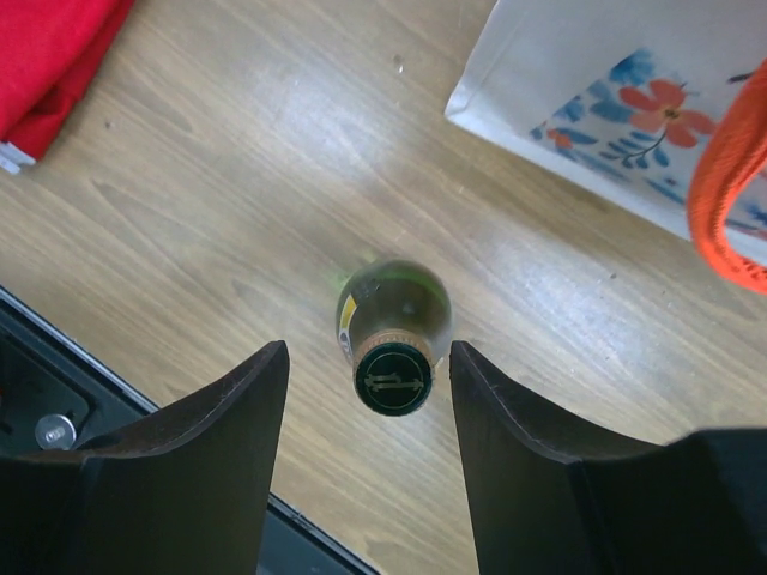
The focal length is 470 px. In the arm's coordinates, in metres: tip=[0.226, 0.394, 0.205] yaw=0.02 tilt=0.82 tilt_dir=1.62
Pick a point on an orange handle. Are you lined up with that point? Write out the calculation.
Orange handle: pixel (731, 192)
Going straight down, the gripper lands at: (368, 349)
Offset right in the image ≈ 0.120 m
Offset up in the image ≈ 0.050 m
Image right, in the arm's axes = (cos(yaw), sin(yaw)) = (cos(0.02), sin(0.02)) = (1.000, 0.020)
Image up, in the arm's axes = (-sin(yaw), cos(yaw)) = (-0.020, 1.000)
Move = offset right × image right + offset up × image up = 0.120 × (1.000, 0.020) + 0.050 × (-0.020, 1.000) = (0.119, 0.052) m
New position = tip + move = (0.226, 0.394) + (0.119, 0.052) = (0.345, 0.446) m
Length of the move = √(0.119² + 0.052²) = 0.130 m
Lined up (within 0.02 m)? 0.130 ≥ 0.02, so no
